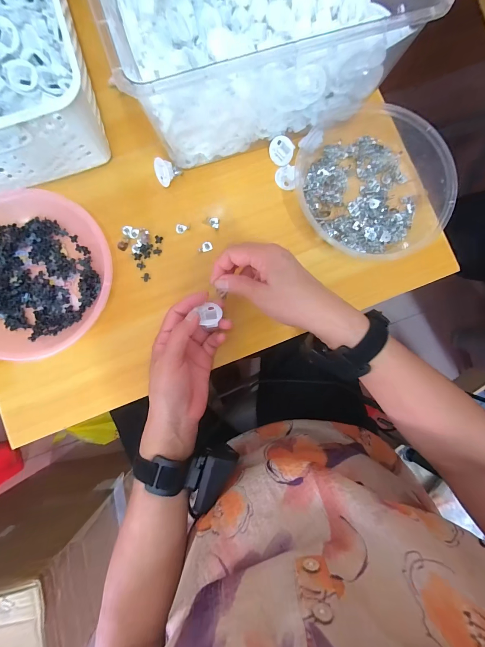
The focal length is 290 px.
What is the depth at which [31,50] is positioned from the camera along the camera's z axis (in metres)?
0.362

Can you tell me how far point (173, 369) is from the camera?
292mm

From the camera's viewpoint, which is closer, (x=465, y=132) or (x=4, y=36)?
(x=4, y=36)

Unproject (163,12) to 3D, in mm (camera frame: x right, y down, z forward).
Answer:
(-91, -358, 339)

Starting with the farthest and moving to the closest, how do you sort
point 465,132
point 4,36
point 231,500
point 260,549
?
point 465,132
point 4,36
point 231,500
point 260,549

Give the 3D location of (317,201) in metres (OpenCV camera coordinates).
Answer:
(0.096, -0.156, 0.376)

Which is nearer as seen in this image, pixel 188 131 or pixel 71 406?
pixel 188 131

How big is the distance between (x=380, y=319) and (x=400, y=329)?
663mm

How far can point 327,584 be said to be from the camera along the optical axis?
206 mm

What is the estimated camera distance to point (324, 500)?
0.860ft

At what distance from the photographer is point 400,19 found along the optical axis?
27.1 centimetres

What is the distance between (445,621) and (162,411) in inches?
9.60

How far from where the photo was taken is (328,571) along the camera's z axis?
0.217 meters

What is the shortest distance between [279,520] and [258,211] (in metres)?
0.348

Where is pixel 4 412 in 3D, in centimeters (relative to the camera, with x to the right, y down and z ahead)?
(-28.2, 10.5, 34.8)

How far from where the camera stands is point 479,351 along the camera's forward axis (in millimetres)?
789

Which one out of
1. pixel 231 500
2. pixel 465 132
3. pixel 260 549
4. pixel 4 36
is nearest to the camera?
pixel 260 549

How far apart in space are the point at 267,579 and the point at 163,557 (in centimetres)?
11.3

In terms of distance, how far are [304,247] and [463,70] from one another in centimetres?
69.3

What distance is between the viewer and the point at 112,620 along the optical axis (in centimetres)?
26.4

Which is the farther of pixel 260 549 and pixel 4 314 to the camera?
pixel 4 314

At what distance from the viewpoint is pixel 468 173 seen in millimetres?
723

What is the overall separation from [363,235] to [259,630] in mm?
387
